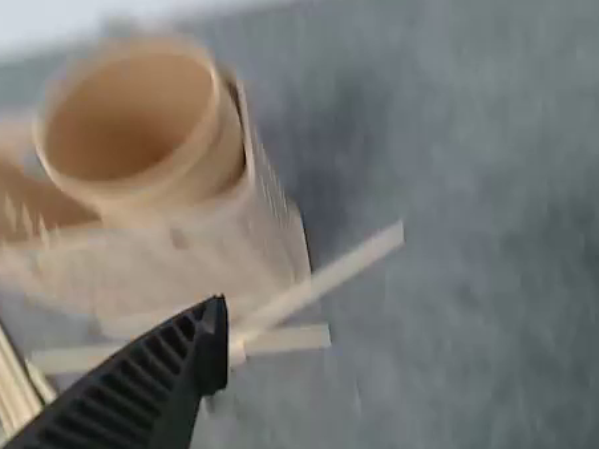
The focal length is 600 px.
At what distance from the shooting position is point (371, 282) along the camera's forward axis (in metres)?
0.369

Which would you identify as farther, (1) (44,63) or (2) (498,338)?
(1) (44,63)

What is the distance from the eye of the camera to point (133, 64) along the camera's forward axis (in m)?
0.252

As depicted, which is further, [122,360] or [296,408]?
[296,408]

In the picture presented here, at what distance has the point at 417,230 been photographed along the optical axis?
0.376 meters

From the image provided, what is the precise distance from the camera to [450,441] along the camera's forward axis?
12.92 inches

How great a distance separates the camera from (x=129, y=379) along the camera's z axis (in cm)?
10.0

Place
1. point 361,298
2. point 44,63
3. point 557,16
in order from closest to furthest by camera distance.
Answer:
point 361,298 → point 557,16 → point 44,63

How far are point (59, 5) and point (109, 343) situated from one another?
0.300 metres

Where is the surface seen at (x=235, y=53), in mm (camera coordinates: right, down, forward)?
(-50, -134, 466)

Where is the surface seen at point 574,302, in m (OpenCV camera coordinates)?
(0.152, 0.043, 0.343)

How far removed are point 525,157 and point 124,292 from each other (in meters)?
0.257

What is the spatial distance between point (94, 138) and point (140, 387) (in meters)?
0.187

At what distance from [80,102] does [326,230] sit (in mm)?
185

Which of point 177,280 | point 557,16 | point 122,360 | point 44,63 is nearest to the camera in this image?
point 122,360

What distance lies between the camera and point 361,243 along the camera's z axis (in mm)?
380

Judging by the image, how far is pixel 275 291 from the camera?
1.219ft

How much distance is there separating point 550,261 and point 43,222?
0.287 m

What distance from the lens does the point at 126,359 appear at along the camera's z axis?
0.102 metres

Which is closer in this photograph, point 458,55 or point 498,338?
point 498,338

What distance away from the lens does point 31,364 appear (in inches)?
15.39

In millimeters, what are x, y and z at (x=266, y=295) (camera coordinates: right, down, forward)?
(-21, 45, 375)

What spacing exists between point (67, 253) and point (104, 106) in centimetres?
6.7
